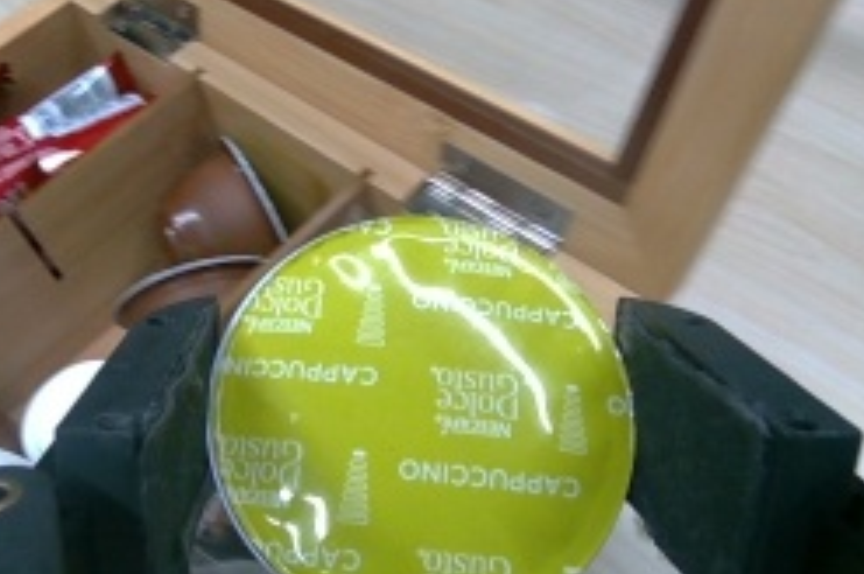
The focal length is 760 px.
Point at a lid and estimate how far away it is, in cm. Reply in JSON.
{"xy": [564, 40], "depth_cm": 33.1}
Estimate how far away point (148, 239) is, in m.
0.25
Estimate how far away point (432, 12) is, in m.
0.35
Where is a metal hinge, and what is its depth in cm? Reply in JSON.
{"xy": [470, 190], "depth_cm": 19.3}
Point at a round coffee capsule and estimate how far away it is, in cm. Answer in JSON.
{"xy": [425, 404], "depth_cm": 8.2}
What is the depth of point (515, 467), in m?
0.08
